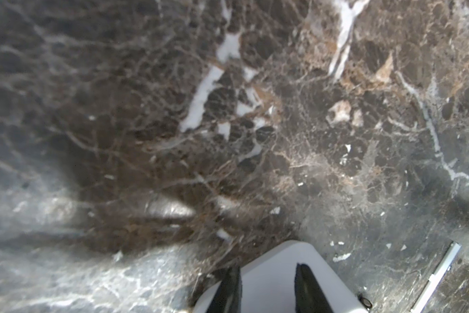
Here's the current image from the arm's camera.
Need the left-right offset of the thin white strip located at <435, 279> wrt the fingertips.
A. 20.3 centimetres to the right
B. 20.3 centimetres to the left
A.
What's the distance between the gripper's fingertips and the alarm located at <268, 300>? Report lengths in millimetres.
11 millimetres
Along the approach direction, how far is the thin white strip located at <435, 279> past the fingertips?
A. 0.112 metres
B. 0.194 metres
A.
